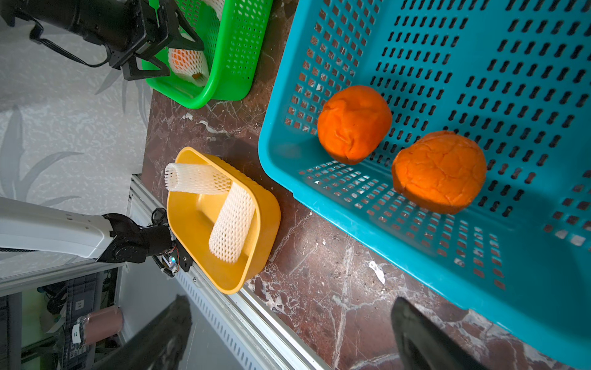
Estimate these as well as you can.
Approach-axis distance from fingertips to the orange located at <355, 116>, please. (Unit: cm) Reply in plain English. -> The along-axis distance from the fingertips to the orange located at <355, 116> works out to 13.7 centimetres.
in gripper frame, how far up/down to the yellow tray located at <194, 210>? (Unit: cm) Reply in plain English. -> For the arm to point straight at the yellow tray located at <194, 210>, its up/down shift in the end effector's frame is 15.7 centimetres down.
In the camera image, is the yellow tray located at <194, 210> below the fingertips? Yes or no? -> No.
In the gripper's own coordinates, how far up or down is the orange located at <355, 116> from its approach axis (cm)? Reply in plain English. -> The up/down move of the end effector in its own frame that lines it up with the orange located at <355, 116> is 5.6 centimetres up.
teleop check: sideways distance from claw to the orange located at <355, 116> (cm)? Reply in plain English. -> The lateral offset of the orange located at <355, 116> from the gripper fingertips is 6.0 centimetres to the right.
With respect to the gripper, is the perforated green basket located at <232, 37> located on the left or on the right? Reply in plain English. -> The perforated green basket located at <232, 37> is positioned to the gripper's left.
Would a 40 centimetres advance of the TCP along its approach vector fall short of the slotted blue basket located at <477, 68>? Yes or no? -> No.
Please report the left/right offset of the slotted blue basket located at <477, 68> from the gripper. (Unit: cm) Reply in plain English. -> For the fingers to line up with the slotted blue basket located at <477, 68>, the hand should shift 17.4 centimetres to the right.
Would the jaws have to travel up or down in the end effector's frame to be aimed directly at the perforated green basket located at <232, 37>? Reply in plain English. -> To aim directly at the perforated green basket located at <232, 37>, the end effector must shift, in its own frame, up.
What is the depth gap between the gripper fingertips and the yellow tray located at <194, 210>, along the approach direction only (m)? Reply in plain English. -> Moving straight along its axis, the tool tip reaches the level of the yellow tray located at <194, 210> after 0.318 metres.
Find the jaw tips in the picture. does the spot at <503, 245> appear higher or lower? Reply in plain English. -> In the picture, the spot at <503, 245> appears higher than the jaw tips.
